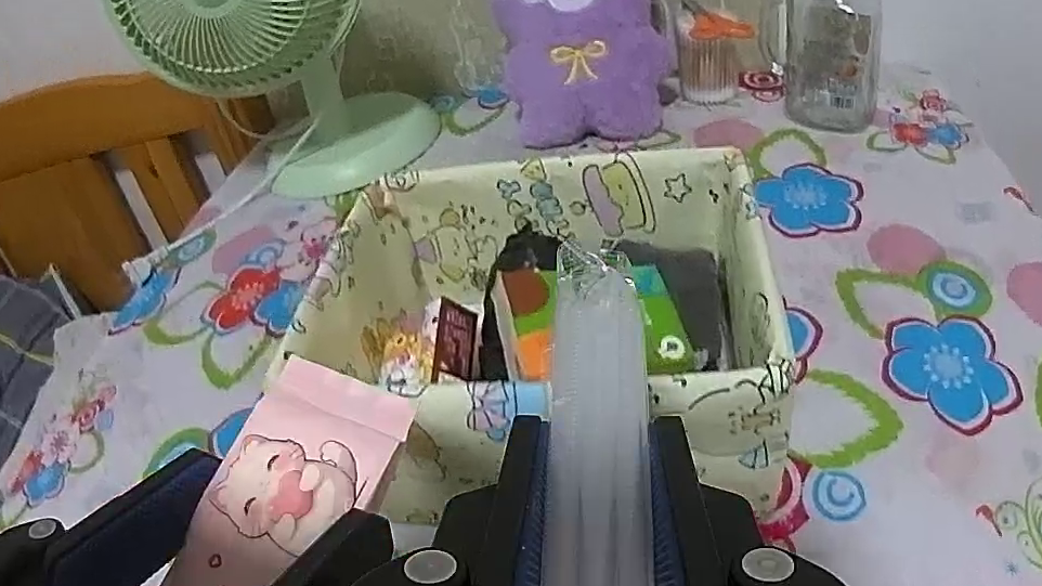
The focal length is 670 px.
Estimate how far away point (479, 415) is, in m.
0.217
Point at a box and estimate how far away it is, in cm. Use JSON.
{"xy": [427, 234], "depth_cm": 35.8}
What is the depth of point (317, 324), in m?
0.267
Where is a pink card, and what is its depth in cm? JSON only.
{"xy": [313, 454], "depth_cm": 13.0}
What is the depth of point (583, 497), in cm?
11.1
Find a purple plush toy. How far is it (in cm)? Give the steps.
Position in the image: (584, 67)
Endpoints: (502, 31), (650, 9)
Span in pixels = √((650 - 502)² + (31 - 9)²) = 150 px
Physical span ≈ 12.4 cm
Depth = focal length · physical span / span in pixels = 670 · 12.4 / 150 = 55.4 cm
